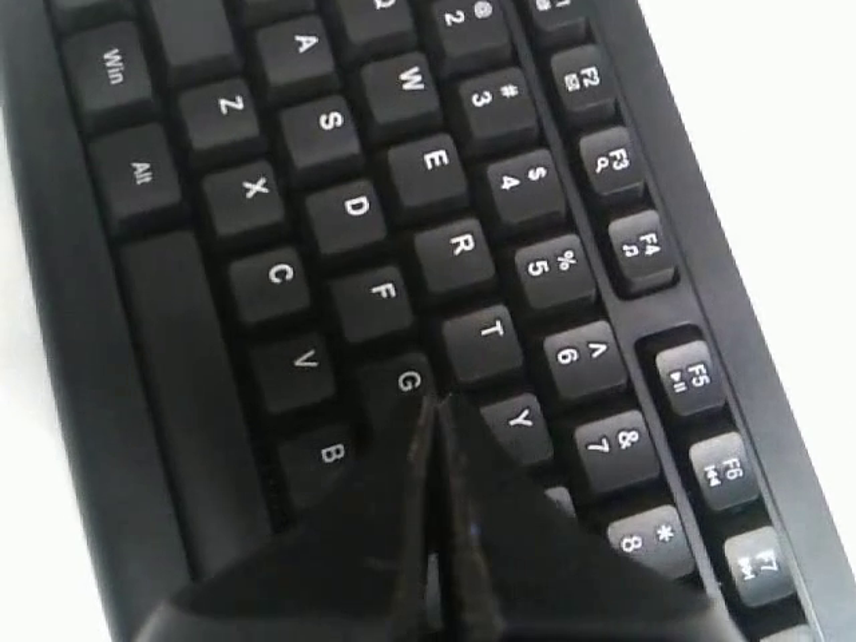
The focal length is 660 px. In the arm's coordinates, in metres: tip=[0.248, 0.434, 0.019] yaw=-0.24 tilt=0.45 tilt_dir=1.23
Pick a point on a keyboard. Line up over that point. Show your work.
Keyboard: pixel (308, 213)
Going straight down, the gripper lands at: (431, 468)
Offset right in the picture ≈ -0.027 m
Offset up in the picture ≈ 0.051 m
Picture right, in the arm's axes = (cos(yaw), sin(yaw)) = (cos(-0.24), sin(-0.24)) = (0.971, -0.238)
Picture up, in the arm's axes = (-sin(yaw), cos(yaw)) = (0.238, 0.971)
Move = offset right × picture right + offset up × picture up = -0.027 × (0.971, -0.238) + 0.051 × (0.238, 0.971) = (-0.014, 0.056) m
Target = tip + move = (0.248, 0.434) + (-0.014, 0.056) = (0.234, 0.490) m
Distance to move = √((-0.014)² + 0.056²) = 0.058 m
Lined up before moving (within 0.02 m)? 0.058 ≥ 0.02, so no
